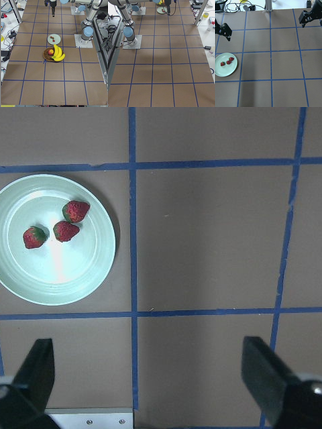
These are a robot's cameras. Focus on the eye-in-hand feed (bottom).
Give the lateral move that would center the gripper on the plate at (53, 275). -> 13.3cm left, more or less.
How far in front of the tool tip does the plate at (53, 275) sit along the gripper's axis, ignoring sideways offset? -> 33.7cm ahead.
